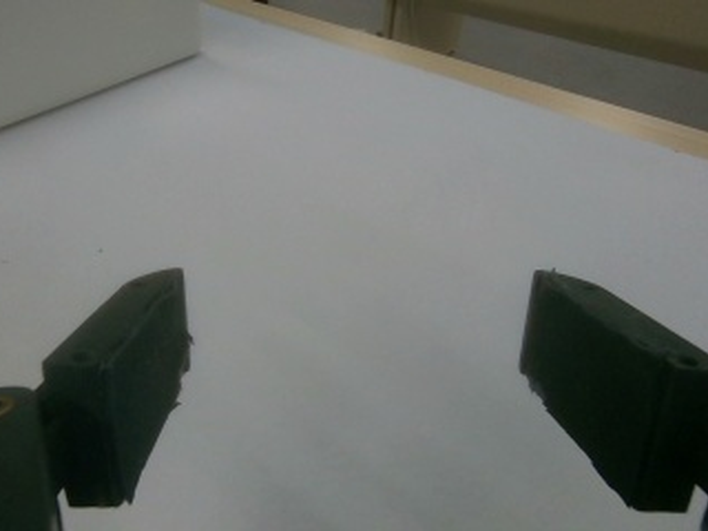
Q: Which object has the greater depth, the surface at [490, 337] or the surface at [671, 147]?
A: The surface at [671, 147]
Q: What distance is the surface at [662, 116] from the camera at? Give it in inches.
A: About 72.9 in
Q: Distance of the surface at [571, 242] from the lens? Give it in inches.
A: About 10.8 in
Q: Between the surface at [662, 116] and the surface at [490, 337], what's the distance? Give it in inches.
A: About 79.7 in
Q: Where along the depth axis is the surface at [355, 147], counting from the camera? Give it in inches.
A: About 13.0 in
